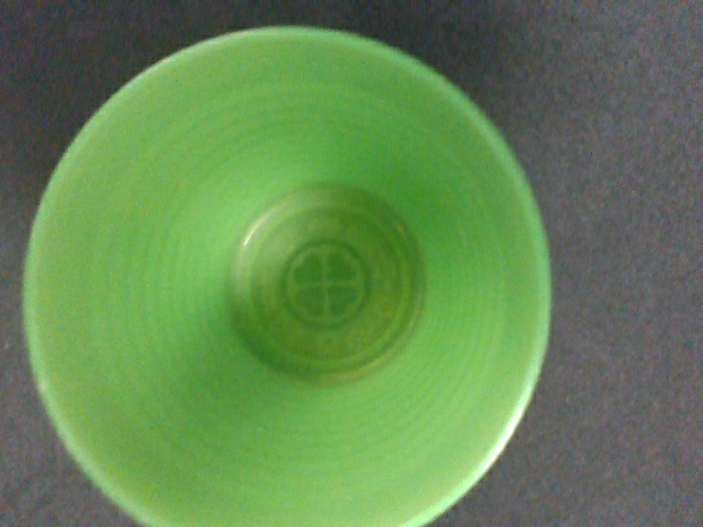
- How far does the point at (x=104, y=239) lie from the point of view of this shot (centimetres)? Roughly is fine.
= 11
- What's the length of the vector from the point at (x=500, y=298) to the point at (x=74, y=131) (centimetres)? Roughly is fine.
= 13
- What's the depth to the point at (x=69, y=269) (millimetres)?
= 106
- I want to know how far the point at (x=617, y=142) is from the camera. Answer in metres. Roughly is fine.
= 0.18
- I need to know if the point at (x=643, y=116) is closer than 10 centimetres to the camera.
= no
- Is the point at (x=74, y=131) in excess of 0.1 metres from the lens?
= yes
